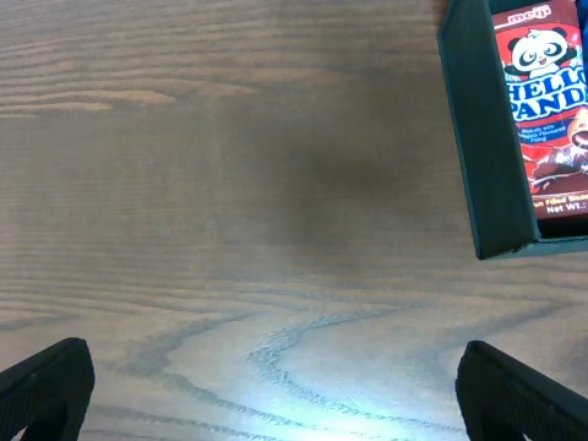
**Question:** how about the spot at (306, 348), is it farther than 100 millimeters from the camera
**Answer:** yes

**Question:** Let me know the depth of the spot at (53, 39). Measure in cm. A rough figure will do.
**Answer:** 36 centimeters

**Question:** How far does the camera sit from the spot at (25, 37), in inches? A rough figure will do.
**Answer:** 15 inches

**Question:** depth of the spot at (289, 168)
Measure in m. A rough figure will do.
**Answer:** 0.31 meters

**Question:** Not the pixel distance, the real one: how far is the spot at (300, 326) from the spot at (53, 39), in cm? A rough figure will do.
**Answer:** 35 centimeters

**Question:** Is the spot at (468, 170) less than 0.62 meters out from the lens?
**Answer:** yes

